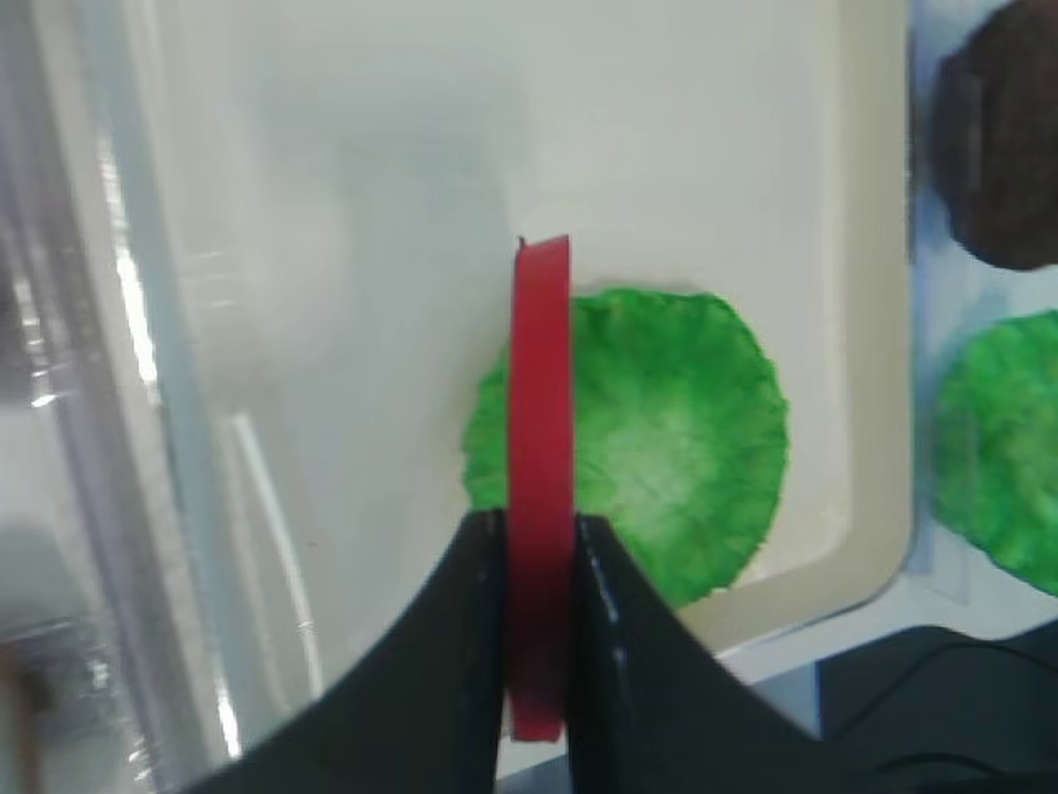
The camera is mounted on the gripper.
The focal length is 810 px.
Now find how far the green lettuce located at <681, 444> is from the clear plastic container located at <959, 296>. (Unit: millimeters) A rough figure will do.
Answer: Around 140 millimetres, point to point.
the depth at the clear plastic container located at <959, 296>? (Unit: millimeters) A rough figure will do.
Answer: The camera is 324 millimetres from the clear plastic container located at <959, 296>.
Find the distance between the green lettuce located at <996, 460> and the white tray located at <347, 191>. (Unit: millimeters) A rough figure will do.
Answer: About 269 millimetres apart.
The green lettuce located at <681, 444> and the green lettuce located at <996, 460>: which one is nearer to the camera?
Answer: It looks like the green lettuce located at <681, 444> is nearer.
